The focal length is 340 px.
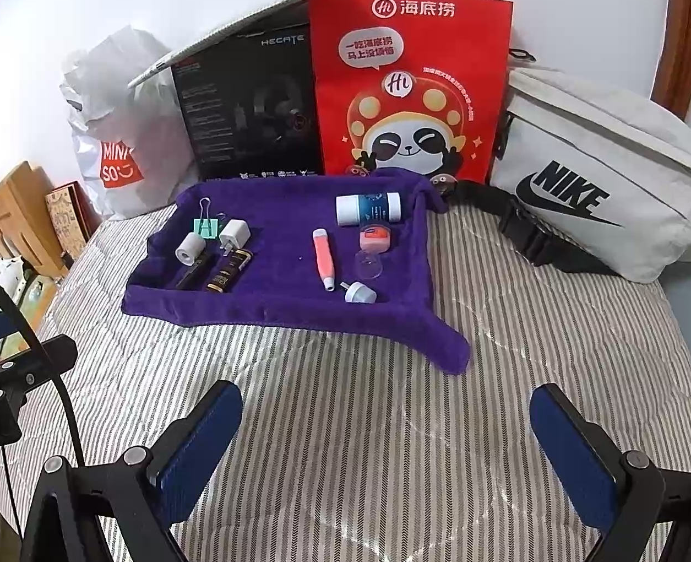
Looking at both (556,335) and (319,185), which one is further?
(319,185)

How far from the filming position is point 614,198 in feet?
0.914

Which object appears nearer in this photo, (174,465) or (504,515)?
(174,465)

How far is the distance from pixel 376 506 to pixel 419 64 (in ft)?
1.443

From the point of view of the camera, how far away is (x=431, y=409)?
257mm

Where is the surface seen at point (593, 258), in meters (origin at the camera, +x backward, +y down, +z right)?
(-0.319, -0.028, 0.289)

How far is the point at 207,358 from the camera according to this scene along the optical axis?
1.025ft

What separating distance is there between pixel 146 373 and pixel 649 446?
1.651 feet

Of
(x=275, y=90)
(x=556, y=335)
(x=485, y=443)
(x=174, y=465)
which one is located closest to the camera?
(x=174, y=465)

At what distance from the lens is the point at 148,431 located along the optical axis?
0.261 meters

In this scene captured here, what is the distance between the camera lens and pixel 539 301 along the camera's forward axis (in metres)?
0.314

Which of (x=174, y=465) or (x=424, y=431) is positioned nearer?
(x=174, y=465)

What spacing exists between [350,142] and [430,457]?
37.2 cm

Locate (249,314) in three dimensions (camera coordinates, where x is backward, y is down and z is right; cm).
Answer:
(-31.6, 3.2, -9.3)

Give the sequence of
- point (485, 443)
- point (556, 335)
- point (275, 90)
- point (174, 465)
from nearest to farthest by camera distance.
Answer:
point (174, 465) < point (485, 443) < point (556, 335) < point (275, 90)

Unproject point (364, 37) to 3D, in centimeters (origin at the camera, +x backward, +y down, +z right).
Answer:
(-31.3, -27.7, 1.3)

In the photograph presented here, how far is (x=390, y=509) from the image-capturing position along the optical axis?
0.205 meters

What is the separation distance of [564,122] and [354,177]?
0.271m

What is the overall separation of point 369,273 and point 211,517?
276 millimetres

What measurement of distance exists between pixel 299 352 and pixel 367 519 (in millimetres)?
160

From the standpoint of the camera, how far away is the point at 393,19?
0.294 meters

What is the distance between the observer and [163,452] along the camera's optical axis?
70 mm

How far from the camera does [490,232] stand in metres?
0.391
